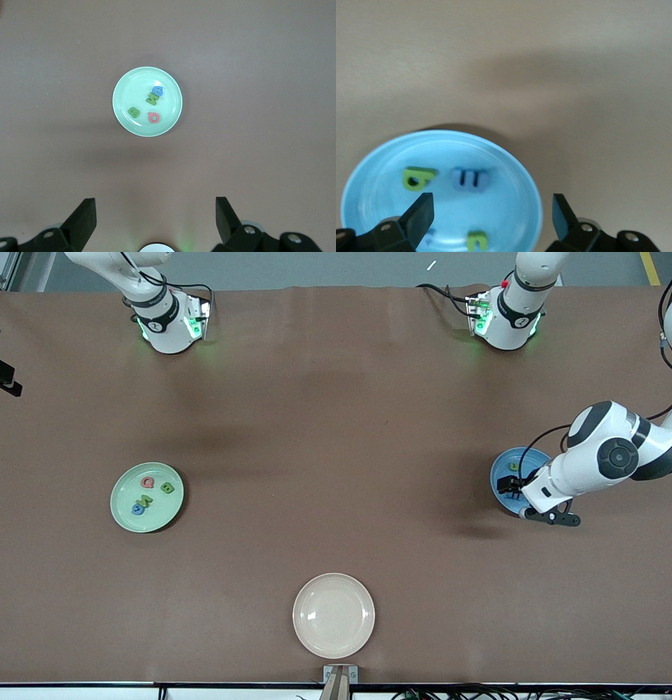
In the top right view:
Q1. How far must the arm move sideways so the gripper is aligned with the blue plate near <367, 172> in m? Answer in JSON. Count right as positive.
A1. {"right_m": -0.125}

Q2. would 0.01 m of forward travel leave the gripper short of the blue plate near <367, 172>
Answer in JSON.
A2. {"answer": true}

